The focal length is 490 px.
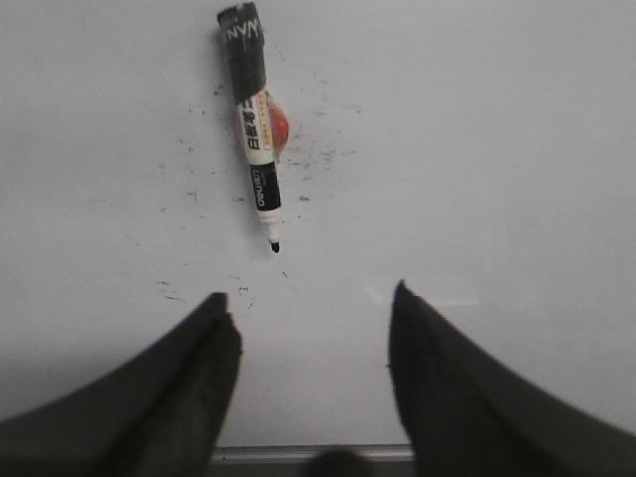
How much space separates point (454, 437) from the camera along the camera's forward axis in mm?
86

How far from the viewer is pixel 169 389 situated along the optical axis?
81 mm

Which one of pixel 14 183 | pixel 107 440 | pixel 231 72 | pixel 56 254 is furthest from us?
pixel 56 254

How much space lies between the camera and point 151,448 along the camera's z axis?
0.073 meters

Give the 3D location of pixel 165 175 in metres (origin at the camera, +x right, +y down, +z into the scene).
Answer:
(-0.092, -0.025, 0.293)

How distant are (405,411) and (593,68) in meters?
0.247

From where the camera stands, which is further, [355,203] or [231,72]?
[355,203]

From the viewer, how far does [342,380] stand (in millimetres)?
364

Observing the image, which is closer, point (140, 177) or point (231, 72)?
point (231, 72)

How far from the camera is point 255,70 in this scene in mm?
246

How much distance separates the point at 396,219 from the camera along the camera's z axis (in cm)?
31.0

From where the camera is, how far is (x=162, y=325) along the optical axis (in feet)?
1.113

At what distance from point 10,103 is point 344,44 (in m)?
0.188

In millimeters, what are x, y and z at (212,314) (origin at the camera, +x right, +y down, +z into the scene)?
(-24, 22, 110)

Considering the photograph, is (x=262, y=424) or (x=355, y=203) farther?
(x=262, y=424)

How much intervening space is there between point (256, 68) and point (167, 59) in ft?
0.183

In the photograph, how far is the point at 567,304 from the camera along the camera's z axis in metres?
0.344

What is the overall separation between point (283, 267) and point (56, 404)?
249mm

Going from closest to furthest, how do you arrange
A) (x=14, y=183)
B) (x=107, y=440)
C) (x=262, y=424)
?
(x=107, y=440) → (x=14, y=183) → (x=262, y=424)

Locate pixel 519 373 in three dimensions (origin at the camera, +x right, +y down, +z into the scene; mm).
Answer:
(150, 117, 368)

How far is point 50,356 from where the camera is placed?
1.140ft

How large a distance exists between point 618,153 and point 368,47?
166mm

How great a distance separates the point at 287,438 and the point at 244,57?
294 mm
